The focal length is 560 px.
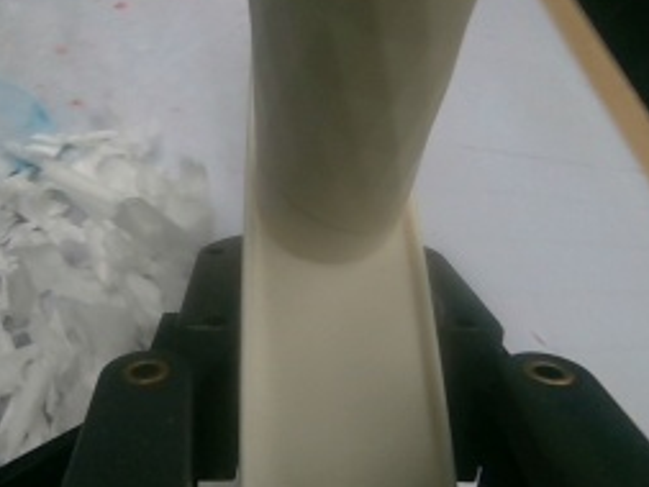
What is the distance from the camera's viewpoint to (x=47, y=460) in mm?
64

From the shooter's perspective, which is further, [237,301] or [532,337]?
[532,337]

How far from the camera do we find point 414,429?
2.90 inches

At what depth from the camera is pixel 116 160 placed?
210mm

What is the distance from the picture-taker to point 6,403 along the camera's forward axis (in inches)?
5.82

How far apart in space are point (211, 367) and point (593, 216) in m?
0.31

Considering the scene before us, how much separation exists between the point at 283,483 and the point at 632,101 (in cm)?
52.3

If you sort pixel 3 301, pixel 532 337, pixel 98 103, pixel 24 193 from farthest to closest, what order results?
pixel 532 337 > pixel 98 103 > pixel 24 193 > pixel 3 301

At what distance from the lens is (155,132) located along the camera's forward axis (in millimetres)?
227

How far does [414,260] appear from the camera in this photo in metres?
0.09

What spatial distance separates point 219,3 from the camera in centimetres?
29.1

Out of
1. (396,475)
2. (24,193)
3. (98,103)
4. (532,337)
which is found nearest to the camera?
(396,475)

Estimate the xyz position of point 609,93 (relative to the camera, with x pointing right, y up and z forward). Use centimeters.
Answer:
(23.0, 12.2, 48.2)

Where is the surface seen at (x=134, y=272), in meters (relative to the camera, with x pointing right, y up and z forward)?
(-0.066, -0.010, 0.187)

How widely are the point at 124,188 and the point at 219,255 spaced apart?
119mm

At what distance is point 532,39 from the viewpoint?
432 mm

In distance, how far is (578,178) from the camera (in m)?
0.35

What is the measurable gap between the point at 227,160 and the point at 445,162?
4.91 inches

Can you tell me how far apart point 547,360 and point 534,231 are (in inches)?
9.54

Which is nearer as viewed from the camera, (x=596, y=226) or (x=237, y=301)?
(x=237, y=301)

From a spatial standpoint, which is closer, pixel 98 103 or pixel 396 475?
pixel 396 475

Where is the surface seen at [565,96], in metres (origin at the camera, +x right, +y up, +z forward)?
(0.164, 0.101, 0.405)

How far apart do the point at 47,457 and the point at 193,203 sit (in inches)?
6.22
